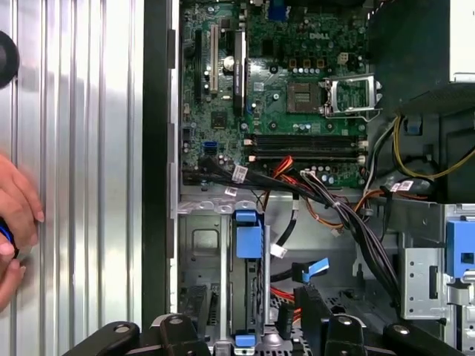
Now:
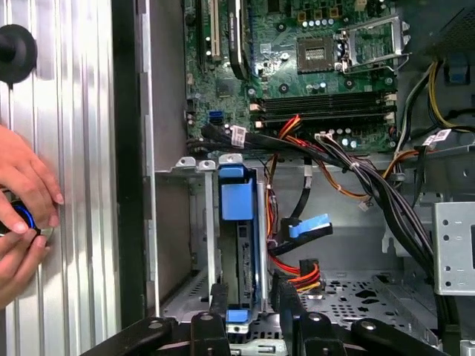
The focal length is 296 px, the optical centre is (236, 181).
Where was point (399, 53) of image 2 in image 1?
[373, 108]
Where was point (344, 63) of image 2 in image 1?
[326, 108]
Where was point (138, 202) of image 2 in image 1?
[163, 242]
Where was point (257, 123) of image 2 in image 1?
[250, 157]
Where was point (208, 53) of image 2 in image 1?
[205, 86]
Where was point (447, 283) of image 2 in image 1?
[411, 310]
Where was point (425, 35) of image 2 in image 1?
[395, 98]
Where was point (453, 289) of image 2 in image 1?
[414, 314]
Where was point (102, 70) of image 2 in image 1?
[93, 88]
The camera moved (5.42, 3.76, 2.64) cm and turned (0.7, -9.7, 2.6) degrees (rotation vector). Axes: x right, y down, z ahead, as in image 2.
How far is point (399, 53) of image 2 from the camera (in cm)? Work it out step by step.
Same point in image 1: (373, 108)
Lens distortion: small
Corrected for the turn = (373, 108) rotated by (-0.7, 9.7, -2.6) degrees = (435, 97)
Disparity in y = 97 - 53 = 44 px
Pixels from centre = 97 - 181 = -84 px
Depth = (focal length · move down - pixels from centre · move ahead) / disparity = (296 · 3.76 - (-84) · 2.64) / 44 = (1112.96 - (-221.76)) / 44 = 1334.72 / 44 = 30.3 cm
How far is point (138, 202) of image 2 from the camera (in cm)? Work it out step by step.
Same point in image 1: (163, 242)
Lens distortion: small
Corrected for the turn = (163, 242) rotated by (-0.7, 9.7, -2.6) degrees = (217, 246)
Disparity in x = 217 - 138 = 79 px
Pixels from centre = 217 - 236 = -19 px
Depth = (focal length · move right - pixels from centre · move ahead) / disparity = (296 · 5.42 - (-19) · 2.64) / 79 = (1604.32 - (-50.16)) / 79 = 1654.48 / 79 = 20.9 cm
